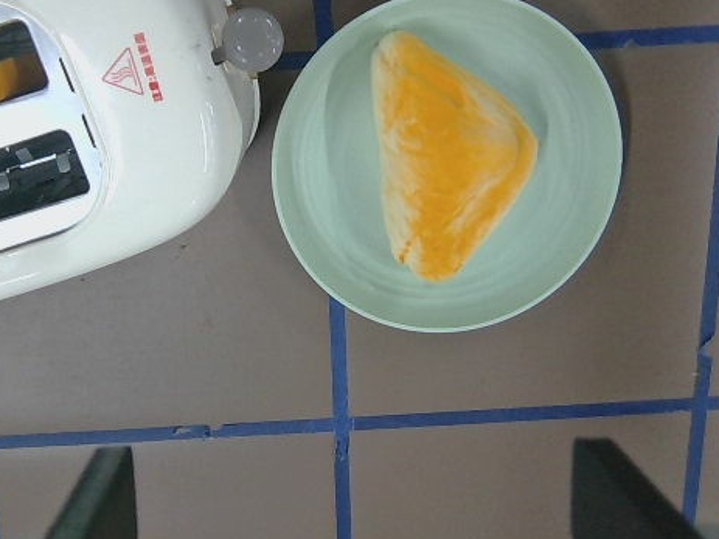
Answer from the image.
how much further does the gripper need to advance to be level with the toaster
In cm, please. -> 11.5 cm
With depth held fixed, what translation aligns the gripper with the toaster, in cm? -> left: 11.0 cm, then up: 8.0 cm
